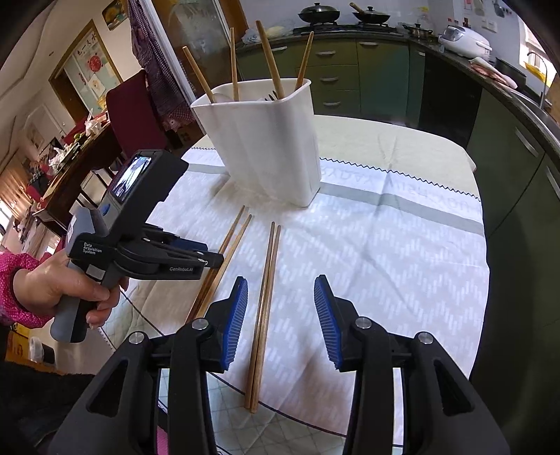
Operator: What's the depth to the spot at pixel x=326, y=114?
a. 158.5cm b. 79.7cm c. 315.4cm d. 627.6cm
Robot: a. 158.5cm
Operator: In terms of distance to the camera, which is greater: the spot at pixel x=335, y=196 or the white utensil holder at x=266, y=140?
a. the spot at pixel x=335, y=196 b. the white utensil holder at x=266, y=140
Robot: a. the spot at pixel x=335, y=196
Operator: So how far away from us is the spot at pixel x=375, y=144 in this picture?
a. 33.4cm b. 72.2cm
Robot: a. 33.4cm
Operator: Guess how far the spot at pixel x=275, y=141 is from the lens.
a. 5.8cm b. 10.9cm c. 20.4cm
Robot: c. 20.4cm
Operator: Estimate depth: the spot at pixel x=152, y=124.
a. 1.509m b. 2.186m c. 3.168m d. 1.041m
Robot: d. 1.041m
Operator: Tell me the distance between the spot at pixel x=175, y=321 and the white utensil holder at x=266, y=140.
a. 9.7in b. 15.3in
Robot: a. 9.7in
